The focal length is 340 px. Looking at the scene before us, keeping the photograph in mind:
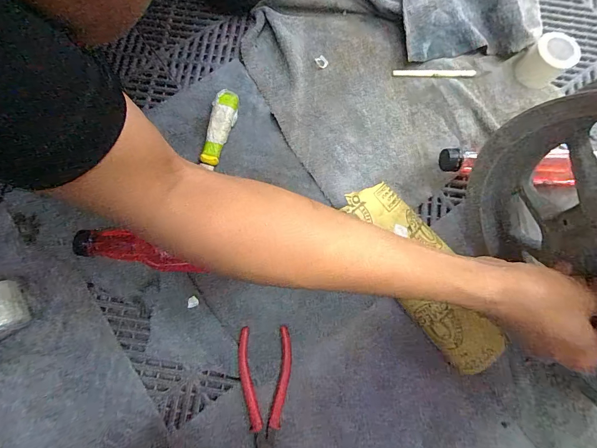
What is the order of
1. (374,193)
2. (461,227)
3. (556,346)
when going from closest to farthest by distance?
1. (556,346)
2. (374,193)
3. (461,227)

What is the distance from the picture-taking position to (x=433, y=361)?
17.07 inches

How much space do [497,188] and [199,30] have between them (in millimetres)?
463

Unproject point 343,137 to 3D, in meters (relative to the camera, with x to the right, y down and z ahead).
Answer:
(0.062, -0.122, 0.468)

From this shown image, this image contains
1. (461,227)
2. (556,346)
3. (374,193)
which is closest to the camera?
(556,346)

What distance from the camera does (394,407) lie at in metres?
0.42

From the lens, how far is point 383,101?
0.48 m

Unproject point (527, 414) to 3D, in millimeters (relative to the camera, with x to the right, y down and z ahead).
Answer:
(261, 216, 426)

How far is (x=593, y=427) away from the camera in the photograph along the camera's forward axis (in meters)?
0.43

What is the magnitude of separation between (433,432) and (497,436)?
7.3 cm

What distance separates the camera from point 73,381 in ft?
1.39

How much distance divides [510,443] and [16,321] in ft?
1.91

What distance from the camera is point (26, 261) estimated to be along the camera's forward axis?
0.40 metres

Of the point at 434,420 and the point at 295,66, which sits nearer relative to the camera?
the point at 434,420

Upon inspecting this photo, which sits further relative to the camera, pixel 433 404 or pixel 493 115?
pixel 493 115

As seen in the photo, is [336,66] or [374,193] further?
[336,66]

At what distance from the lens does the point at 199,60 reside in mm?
485

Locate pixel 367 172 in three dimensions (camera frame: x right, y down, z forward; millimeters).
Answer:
(93, -73, 465)

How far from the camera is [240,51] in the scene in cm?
48.1

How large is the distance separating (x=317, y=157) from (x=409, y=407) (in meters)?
0.32

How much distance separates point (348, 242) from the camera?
0.818ft

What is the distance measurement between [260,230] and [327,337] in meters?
0.24

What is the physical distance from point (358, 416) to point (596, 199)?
1.047 ft
